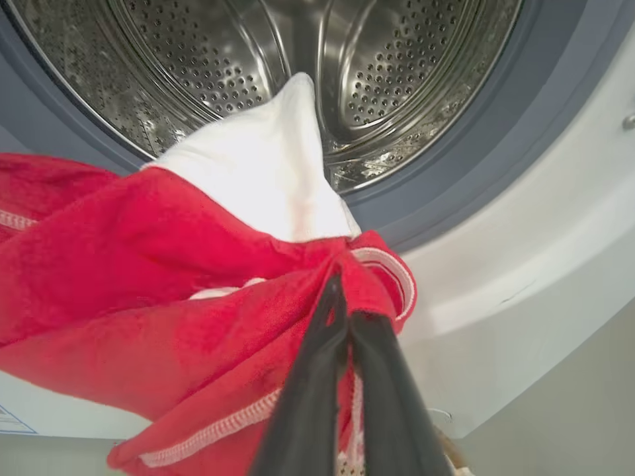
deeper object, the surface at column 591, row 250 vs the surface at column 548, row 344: The surface at column 548, row 344.
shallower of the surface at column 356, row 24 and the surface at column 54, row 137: The surface at column 54, row 137.
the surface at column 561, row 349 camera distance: 0.231 m.
